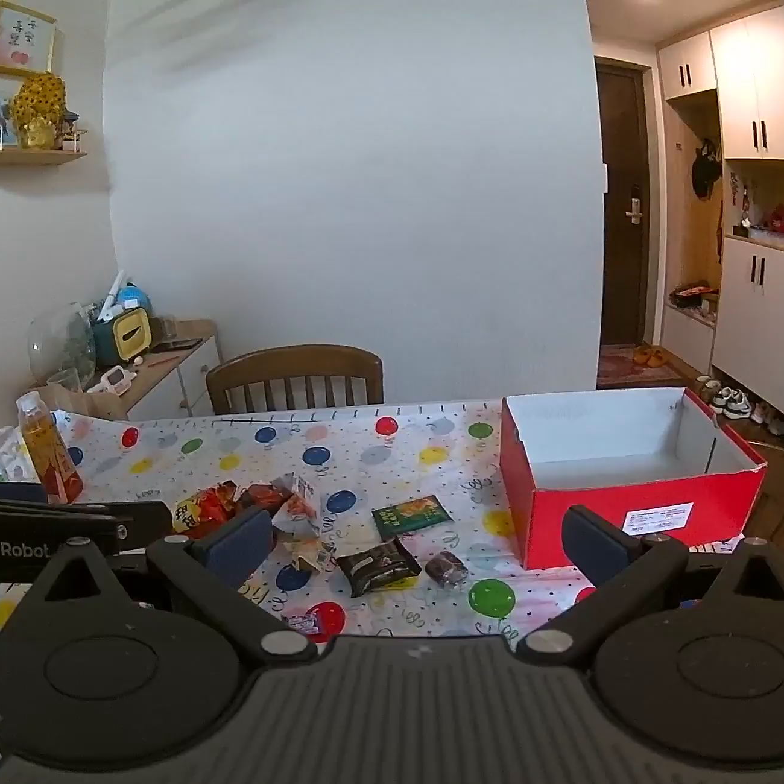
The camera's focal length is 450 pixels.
What does the black packet at <369, 570> measure lengthwise? I need it in cm. About 7.1 cm
Need depth of the black packet at <369, 570> from the camera. I need it in cm. About 42.8 cm
The green packet at <410, 515> — depth? I need it in cm. About 51.9 cm
i need the depth for the red box
I need it in cm. About 59.1 cm
